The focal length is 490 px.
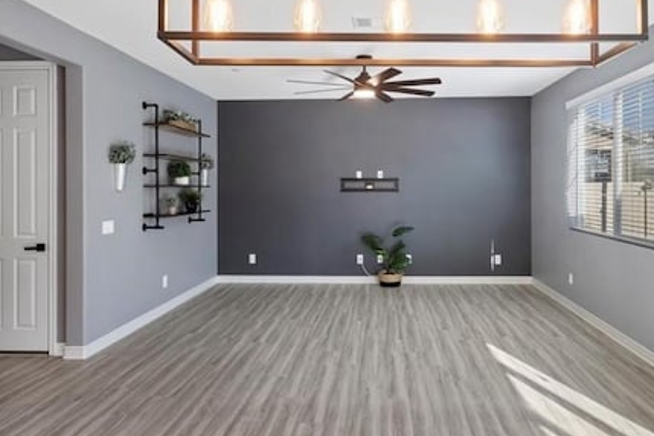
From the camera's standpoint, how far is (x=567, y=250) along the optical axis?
541 cm

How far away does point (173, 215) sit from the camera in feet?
17.7

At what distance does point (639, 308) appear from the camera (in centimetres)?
387

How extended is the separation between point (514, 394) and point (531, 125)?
441 cm

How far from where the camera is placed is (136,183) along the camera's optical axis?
4978 millimetres

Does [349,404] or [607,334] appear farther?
[607,334]

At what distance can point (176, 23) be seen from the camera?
3.70m

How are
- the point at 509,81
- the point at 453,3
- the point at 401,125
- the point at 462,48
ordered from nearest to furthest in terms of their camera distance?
the point at 453,3 < the point at 462,48 < the point at 509,81 < the point at 401,125

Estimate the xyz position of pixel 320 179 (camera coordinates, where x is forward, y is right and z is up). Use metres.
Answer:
(6.99, -0.07, 0.57)

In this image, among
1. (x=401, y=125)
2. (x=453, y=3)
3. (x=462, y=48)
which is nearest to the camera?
(x=453, y=3)

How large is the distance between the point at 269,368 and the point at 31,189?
2.47 m

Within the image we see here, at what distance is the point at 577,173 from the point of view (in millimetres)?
5199

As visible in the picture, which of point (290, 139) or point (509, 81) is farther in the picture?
point (290, 139)

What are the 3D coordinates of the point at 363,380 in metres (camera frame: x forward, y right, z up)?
(3.56, 0.27, -1.15)

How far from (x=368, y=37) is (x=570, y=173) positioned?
15.7 feet

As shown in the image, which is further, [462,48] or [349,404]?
[462,48]

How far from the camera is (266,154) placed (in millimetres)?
7066

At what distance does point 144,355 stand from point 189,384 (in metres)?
0.84

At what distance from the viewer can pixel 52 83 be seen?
410 cm

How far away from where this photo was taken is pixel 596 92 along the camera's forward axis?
4.55 meters

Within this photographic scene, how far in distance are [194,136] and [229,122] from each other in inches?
41.5

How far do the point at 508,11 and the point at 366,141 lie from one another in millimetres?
3707

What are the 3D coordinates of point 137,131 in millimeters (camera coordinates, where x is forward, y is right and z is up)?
(4972, -1872, 873)
